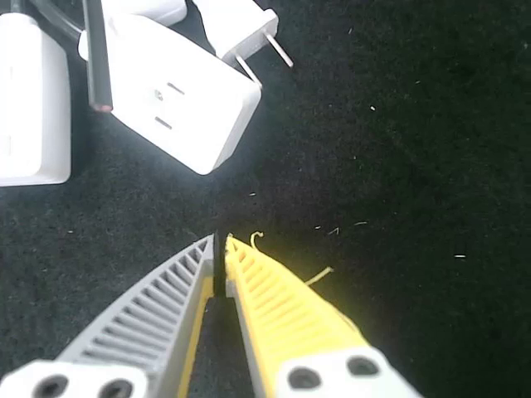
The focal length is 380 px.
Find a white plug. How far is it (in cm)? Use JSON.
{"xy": [238, 28], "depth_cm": 12.1}
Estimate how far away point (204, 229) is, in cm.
12.7
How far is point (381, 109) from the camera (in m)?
0.129
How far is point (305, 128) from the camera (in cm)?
12.9
